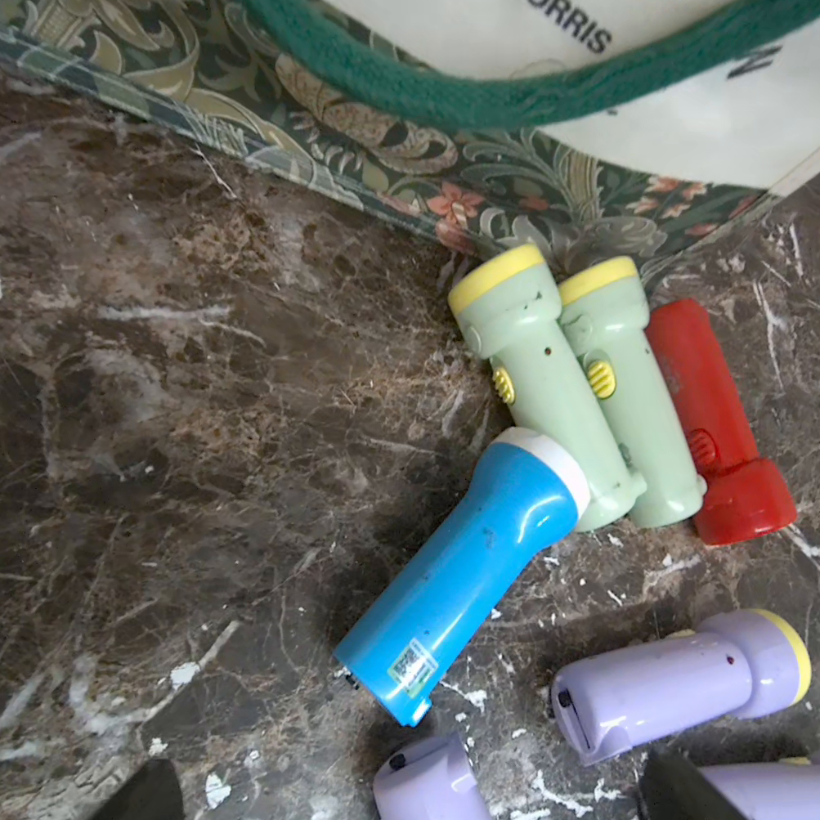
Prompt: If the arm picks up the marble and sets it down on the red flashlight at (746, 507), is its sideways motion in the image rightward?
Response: yes

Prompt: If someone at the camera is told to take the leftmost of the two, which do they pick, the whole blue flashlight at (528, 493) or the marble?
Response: the marble

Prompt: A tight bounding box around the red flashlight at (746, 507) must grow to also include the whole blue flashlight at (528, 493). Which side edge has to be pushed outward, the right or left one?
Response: left

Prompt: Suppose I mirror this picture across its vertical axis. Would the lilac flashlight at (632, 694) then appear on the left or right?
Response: left

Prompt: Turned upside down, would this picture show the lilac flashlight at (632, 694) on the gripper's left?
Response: yes

